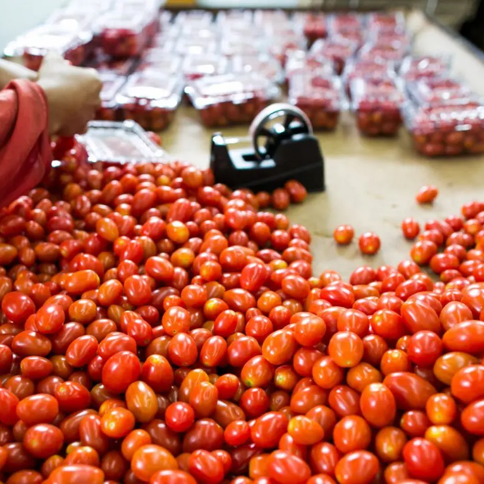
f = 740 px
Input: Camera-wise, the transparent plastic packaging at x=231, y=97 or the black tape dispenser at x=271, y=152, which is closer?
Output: black tape dispenser
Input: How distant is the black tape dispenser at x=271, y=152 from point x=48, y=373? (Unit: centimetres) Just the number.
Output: 42.7
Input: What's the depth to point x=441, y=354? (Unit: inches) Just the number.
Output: 23.8
